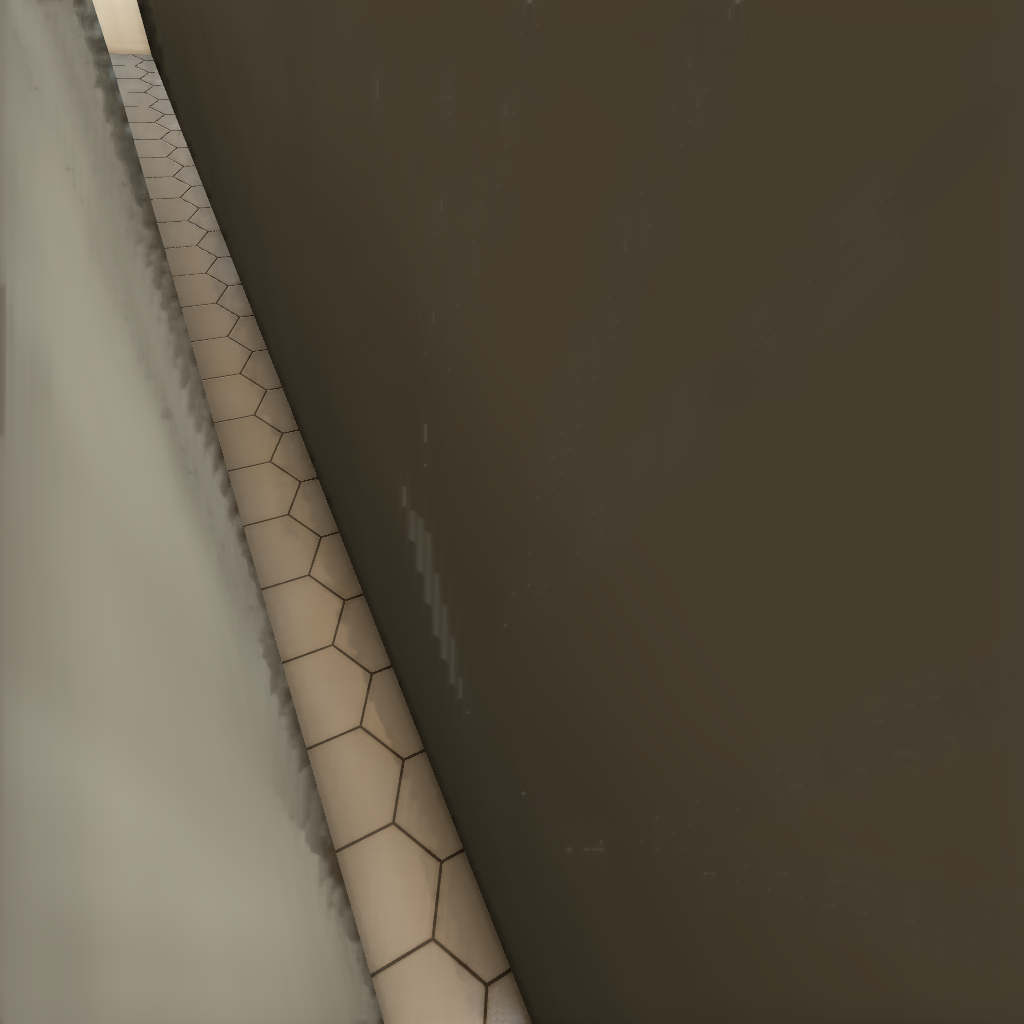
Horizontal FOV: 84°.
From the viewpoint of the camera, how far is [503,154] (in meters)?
0.166

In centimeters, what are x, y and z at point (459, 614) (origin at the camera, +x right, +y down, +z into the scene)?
(-3.2, 6.3, 35.0)

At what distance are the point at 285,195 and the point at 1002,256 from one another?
53.1cm

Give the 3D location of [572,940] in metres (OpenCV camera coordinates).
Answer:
(0.035, 0.245, 0.325)

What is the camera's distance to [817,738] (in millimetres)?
121

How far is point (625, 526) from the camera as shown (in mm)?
163

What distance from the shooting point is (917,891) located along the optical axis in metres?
0.109

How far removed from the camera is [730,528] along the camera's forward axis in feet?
0.415

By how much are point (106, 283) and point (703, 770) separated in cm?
24.9

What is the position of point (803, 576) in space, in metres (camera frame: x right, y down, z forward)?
(0.057, 0.013, 0.112)

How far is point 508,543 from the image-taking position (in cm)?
24.6

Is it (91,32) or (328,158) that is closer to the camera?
(328,158)

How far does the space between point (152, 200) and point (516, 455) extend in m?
1.488

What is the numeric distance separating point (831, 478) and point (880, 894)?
8.8cm

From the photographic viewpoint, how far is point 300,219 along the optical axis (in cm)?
45.0

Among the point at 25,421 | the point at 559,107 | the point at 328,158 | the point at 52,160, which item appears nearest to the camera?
the point at 25,421

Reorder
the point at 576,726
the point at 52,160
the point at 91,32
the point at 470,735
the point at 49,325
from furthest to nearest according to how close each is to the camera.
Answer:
the point at 91,32
the point at 470,735
the point at 576,726
the point at 52,160
the point at 49,325

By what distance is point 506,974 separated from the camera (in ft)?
1.739

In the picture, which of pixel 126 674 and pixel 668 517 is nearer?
pixel 126 674

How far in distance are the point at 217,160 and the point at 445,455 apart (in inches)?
35.50

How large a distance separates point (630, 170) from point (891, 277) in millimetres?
64

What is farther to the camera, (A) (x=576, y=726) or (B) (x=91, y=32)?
(B) (x=91, y=32)

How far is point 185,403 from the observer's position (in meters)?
0.400
